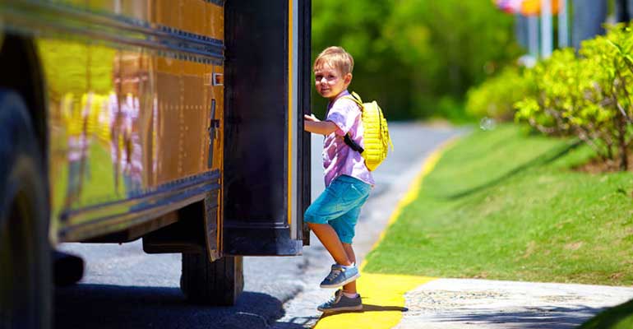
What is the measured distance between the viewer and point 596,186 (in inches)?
943

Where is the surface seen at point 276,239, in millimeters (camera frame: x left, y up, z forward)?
(224, -423, 14305)

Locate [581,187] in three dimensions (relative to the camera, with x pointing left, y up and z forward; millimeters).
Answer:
(-2571, -219, 24656)

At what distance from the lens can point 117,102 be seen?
9883mm

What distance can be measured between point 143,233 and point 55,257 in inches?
116

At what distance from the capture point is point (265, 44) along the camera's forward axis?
1430 cm

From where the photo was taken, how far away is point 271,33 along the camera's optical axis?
46.9 ft

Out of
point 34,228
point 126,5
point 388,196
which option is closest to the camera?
point 34,228

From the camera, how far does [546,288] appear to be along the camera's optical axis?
17406mm

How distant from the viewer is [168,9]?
11.6 m

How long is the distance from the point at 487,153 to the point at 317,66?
33975mm

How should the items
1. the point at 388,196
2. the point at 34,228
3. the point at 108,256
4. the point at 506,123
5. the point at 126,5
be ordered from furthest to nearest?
1. the point at 506,123
2. the point at 388,196
3. the point at 108,256
4. the point at 126,5
5. the point at 34,228

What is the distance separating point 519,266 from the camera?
20156 mm

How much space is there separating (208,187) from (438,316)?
2209mm

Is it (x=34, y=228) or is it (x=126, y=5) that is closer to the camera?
(x=34, y=228)

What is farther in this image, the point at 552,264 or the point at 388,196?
the point at 388,196

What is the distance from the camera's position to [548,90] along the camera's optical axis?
2962 cm

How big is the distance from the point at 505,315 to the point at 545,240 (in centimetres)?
647

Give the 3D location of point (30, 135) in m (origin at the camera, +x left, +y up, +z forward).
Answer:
(0.89, 0.09, 7.91)

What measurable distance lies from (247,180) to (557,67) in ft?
51.7

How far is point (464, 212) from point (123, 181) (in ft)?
60.7

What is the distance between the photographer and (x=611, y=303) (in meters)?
15.7

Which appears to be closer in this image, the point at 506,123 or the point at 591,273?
the point at 591,273
